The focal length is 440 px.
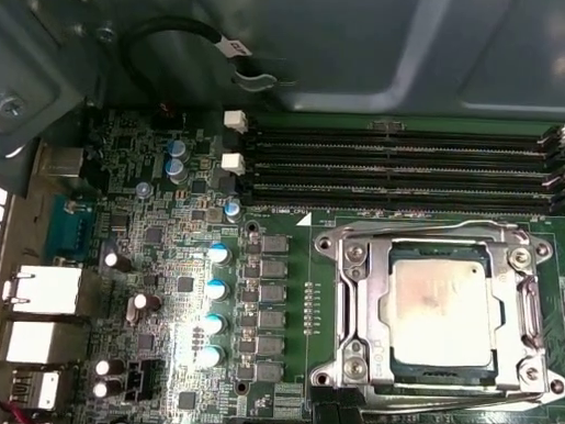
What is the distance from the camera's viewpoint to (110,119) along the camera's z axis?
0.21 meters

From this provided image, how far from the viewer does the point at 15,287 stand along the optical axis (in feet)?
0.52

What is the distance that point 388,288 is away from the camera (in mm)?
174

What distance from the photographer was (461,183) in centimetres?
19.0

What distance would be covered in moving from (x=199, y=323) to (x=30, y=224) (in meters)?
0.08

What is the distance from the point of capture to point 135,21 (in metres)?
0.16

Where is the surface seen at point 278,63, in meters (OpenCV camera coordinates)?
(-0.002, -0.061, 0.180)

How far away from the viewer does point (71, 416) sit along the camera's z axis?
0.566 feet

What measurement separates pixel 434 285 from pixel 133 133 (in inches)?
5.97

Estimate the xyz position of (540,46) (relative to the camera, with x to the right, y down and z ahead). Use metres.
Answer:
(0.095, -0.061, 0.156)

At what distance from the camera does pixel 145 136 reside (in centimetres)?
20.7

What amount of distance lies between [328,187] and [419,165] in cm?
4.2

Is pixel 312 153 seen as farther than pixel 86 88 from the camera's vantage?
Yes

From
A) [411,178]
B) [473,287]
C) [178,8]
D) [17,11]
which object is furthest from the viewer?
[411,178]

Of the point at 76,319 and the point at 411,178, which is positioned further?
the point at 411,178

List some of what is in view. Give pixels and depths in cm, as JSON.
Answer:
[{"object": "cpu cover", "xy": [361, 315], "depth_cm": 17.3}]

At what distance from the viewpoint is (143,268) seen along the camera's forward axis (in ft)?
0.62
